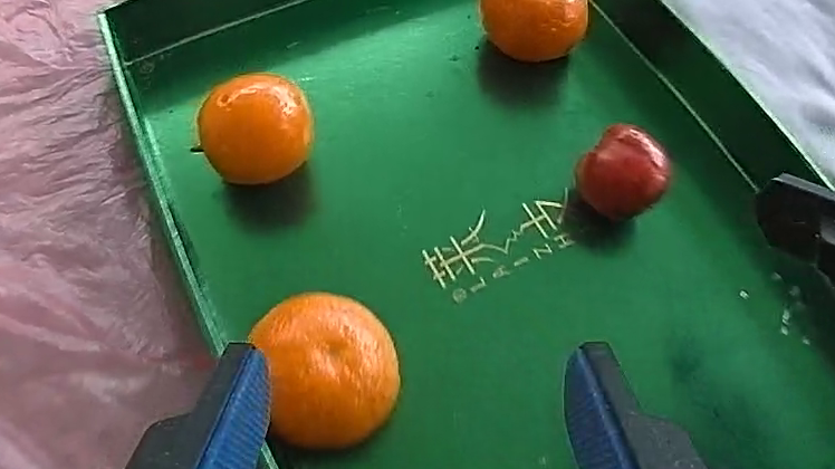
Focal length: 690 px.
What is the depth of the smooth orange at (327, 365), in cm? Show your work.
Actual size ≈ 4.4 cm
Opposite edges: (310, 293), (346, 445)
Size in pixels = √((346 − 310)² + (445 − 293)²) = 156 px
Depth = focal length × actual size ÷ size in pixels = 690 × 4.4 ÷ 156 = 19.5 cm
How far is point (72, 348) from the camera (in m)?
0.201
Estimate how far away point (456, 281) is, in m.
0.232
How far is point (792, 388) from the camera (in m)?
0.213
